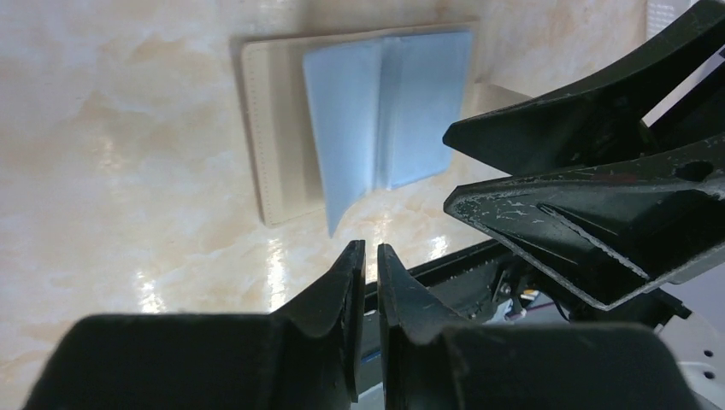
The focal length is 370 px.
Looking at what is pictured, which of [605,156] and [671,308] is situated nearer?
[605,156]

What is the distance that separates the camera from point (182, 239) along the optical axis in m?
0.195

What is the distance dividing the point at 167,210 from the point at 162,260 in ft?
0.099

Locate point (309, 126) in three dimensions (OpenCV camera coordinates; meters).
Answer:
(-0.033, -0.043, 0.205)

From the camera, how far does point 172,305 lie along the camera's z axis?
212mm

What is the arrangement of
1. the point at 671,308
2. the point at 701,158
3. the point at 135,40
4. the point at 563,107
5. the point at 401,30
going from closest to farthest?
the point at 701,158 → the point at 135,40 → the point at 563,107 → the point at 401,30 → the point at 671,308

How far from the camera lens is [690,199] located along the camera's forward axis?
127mm

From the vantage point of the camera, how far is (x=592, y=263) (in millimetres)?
156

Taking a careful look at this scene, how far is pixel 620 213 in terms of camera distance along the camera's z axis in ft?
0.447

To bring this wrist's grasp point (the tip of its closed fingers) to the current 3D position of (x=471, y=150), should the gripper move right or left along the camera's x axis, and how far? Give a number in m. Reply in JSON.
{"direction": "right", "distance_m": 0.054}

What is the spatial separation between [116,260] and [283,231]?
88 millimetres

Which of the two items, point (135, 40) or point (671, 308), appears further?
point (671, 308)

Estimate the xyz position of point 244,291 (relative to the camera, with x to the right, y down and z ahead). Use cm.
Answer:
(-8.0, 5.6, 23.7)

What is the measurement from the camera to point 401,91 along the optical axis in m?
0.218

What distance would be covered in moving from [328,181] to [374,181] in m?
0.039

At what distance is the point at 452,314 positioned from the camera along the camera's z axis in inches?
3.13

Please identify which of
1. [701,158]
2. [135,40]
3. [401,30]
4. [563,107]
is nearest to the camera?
[701,158]

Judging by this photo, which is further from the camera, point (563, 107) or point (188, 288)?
point (188, 288)

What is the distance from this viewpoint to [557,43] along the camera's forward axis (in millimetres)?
294

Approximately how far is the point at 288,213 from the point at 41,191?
0.115 metres

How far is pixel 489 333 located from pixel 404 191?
0.247 m

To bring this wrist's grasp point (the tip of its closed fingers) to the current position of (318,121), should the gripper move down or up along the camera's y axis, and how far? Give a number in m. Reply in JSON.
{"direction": "up", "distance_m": 0.063}

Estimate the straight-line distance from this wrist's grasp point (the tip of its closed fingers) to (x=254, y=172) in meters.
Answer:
0.088

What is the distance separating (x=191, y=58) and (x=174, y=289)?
126 mm

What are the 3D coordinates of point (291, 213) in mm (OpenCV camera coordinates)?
(-47, 5, 227)

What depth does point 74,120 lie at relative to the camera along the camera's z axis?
0.144 metres

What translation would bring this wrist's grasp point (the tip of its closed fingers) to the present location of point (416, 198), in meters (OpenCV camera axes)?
(0.038, -0.024, 0.141)
